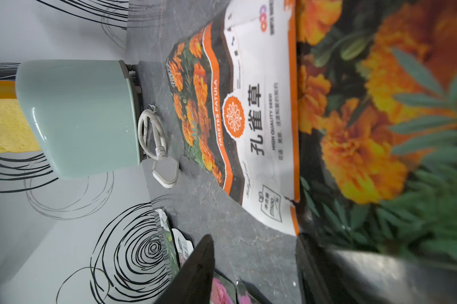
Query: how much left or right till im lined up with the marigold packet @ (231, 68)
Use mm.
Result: 15 millimetres to the left
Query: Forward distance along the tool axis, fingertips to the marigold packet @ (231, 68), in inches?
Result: 1.7 inches
